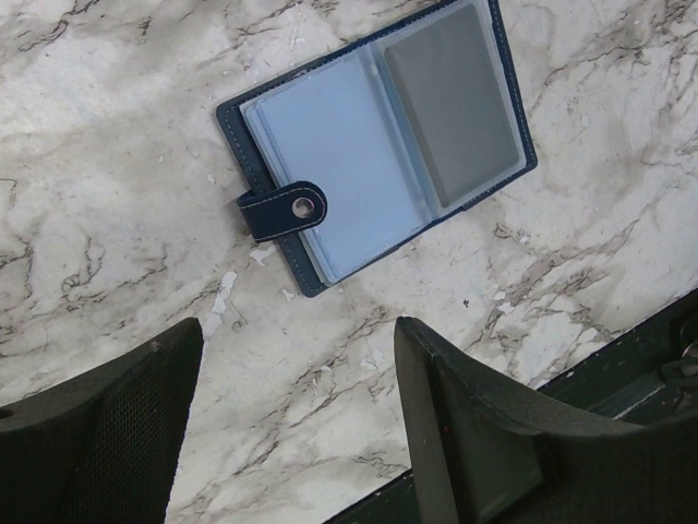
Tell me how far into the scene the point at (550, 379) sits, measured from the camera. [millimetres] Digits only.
340

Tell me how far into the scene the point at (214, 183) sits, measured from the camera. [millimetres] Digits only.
217

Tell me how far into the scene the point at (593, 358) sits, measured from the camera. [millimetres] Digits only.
354

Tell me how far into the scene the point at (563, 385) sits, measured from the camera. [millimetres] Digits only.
348

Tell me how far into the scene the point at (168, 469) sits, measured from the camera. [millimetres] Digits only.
111

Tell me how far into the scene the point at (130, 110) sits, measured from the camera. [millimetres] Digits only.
196

